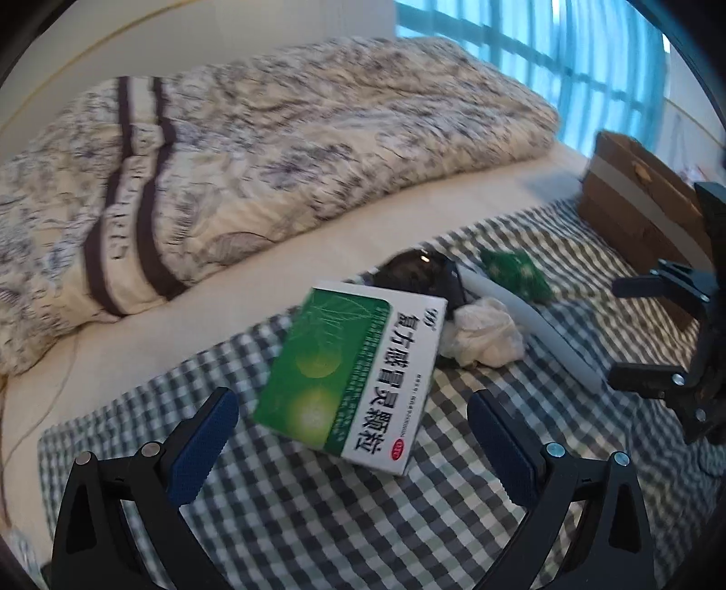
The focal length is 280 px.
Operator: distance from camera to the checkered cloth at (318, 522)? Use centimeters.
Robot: 14.2 cm
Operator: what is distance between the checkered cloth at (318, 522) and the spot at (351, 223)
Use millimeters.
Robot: 309 mm
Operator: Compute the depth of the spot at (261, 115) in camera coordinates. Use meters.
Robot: 0.431 m
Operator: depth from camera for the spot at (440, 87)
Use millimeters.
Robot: 429 mm
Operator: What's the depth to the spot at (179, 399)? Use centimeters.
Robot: 19.9 cm
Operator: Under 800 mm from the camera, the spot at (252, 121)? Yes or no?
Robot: Yes
